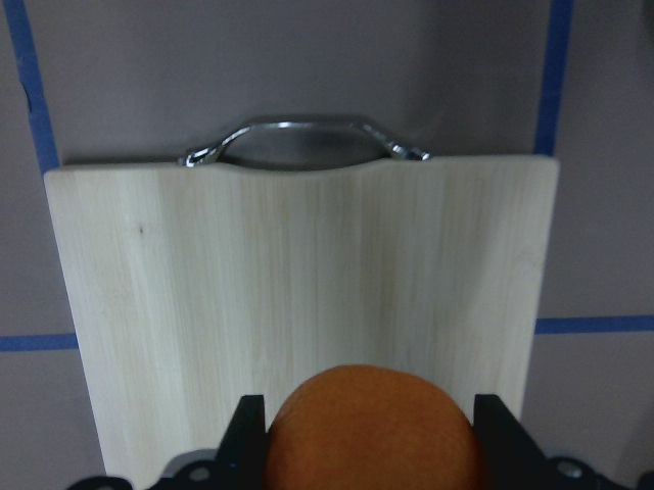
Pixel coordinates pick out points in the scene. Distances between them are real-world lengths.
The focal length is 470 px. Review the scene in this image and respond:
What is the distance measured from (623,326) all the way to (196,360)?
0.272 meters

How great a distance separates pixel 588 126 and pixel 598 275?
9.3 cm

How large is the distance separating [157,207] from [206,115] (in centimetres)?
5.7

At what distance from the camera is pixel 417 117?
25.9 cm

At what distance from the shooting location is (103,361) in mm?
291

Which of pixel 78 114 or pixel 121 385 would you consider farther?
pixel 121 385

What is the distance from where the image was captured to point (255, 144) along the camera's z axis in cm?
26.1

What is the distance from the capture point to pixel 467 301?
0.282m

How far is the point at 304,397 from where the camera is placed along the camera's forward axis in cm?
14.9

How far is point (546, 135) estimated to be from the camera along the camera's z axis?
10.36 inches

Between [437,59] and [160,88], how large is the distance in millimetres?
147

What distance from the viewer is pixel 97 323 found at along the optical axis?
282 millimetres

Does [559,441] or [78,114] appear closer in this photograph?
[78,114]

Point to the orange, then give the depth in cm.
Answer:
[372, 434], 13.3 cm

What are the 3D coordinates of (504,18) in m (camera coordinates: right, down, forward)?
(0.090, -0.117, 0.243)

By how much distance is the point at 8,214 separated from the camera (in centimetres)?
27.2

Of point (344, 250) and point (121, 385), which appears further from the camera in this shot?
point (121, 385)

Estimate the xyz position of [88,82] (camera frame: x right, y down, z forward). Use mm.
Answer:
(-127, -87, 250)
